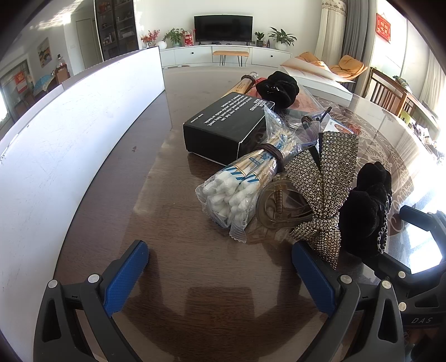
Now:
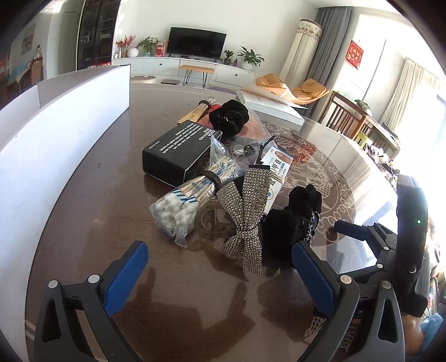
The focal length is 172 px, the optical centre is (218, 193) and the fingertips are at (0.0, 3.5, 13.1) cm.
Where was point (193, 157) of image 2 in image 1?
[246, 129]
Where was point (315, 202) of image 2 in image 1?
[386, 183]
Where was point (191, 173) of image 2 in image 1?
[244, 149]
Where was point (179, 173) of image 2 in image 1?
[230, 148]
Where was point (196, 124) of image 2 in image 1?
[244, 95]
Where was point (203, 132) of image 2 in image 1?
[253, 103]
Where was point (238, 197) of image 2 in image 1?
[316, 171]
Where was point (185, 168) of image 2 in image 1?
[238, 140]
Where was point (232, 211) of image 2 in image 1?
[308, 191]
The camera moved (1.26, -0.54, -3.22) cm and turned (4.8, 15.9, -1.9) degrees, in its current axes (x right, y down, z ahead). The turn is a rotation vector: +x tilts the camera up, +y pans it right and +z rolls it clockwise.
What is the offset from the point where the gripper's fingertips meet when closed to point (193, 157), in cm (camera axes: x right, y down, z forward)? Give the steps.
Match in image 1: (246, 129)
Lens distortion: too large to triangulate
Depth by eye ≈ 17.9 cm
Right of the camera = (x - centre x) · depth / focal length = (193 - 218) · 17.9 / 172 = -2.6 cm
Down from the camera = (y - centre y) · depth / focal length = (157 - 193) · 17.9 / 172 = -3.7 cm
Offset = (right, down, depth) - fingertips = (-2.6, -3.7, 17.9) - (0.0, 3.5, 13.1) = (-2.6, -7.2, 4.8) cm
Is that point where the fingertips would close? no
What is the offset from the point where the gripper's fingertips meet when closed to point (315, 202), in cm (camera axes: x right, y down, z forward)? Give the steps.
Match in image 1: (386, 183)
Lens distortion: too large to triangulate
Depth by eye ≈ 17.0 cm
Right of the camera ≈ 10.9 cm
Down from the camera ≈ 1.0 cm
Offset = (right, down, depth) - fingertips = (10.9, 1.0, 17.0) - (0.0, 3.5, 13.1) = (10.9, -2.5, 3.9) cm
Is that point where the fingertips would close? no
